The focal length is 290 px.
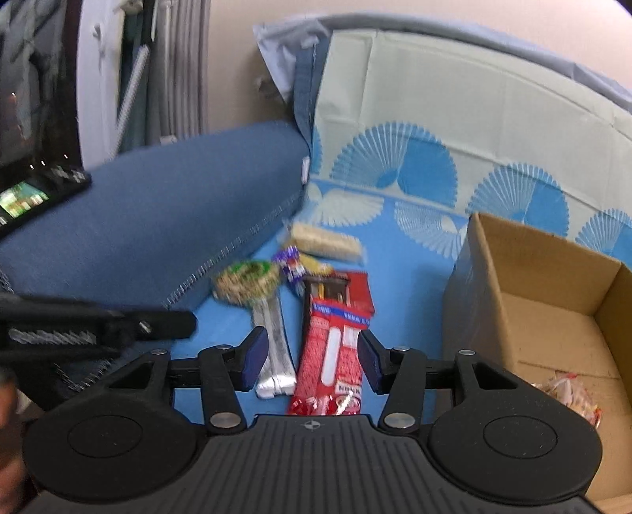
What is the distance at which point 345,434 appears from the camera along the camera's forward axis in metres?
0.053

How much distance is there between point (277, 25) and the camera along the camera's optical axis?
1.929 ft

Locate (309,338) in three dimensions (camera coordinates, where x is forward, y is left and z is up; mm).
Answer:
(273, 4, -69)

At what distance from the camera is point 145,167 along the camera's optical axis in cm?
28.0

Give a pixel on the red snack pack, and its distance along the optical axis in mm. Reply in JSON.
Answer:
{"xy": [330, 356], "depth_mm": 260}

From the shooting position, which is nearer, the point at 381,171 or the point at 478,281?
the point at 478,281

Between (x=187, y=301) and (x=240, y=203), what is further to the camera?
(x=240, y=203)

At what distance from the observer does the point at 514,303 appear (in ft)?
1.098

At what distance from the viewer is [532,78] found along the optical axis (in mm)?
418

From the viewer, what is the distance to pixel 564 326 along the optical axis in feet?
0.953

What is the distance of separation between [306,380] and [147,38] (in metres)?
0.791

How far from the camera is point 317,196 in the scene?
25.31 inches

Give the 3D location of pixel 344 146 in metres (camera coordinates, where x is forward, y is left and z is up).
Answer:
(0.598, -0.066, 0.255)

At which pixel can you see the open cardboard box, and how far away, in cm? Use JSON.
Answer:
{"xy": [553, 327], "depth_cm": 29.1}

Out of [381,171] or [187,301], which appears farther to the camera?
[381,171]

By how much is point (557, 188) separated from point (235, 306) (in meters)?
0.685

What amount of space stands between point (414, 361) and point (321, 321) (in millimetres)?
206

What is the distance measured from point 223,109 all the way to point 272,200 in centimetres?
60.6

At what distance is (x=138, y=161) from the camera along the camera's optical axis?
0.285m
